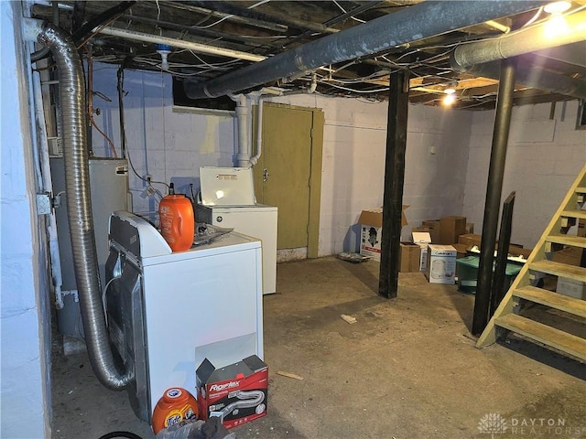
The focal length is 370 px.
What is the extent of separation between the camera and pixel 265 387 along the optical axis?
1871 mm

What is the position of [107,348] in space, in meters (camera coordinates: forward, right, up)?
(1.87, -0.95, -0.66)

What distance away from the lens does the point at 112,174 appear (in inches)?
97.3

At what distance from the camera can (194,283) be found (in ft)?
5.72

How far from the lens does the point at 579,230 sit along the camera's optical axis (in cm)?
419

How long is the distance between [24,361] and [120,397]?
90 centimetres

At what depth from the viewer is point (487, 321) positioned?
2.80m

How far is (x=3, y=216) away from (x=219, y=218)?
6.53 feet

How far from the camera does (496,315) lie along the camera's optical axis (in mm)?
2648

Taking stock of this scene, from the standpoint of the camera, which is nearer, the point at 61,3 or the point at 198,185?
the point at 61,3

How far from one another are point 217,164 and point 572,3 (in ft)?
10.1

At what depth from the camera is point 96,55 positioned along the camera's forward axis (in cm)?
293

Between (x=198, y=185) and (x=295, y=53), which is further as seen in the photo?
(x=198, y=185)

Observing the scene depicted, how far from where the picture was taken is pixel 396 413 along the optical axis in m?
1.94

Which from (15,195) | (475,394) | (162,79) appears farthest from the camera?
(162,79)

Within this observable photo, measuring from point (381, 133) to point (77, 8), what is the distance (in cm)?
392

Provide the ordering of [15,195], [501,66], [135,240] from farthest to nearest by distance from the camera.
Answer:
[501,66] → [135,240] → [15,195]

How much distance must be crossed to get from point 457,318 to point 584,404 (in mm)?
1113

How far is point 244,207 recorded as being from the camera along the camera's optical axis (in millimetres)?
3301

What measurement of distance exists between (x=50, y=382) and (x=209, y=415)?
1.01m

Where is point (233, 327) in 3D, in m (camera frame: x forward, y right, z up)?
(1.89, -0.31, -0.56)

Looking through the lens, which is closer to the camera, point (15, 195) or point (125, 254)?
point (15, 195)

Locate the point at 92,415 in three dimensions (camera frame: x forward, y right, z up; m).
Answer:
(1.88, -1.03, -1.01)
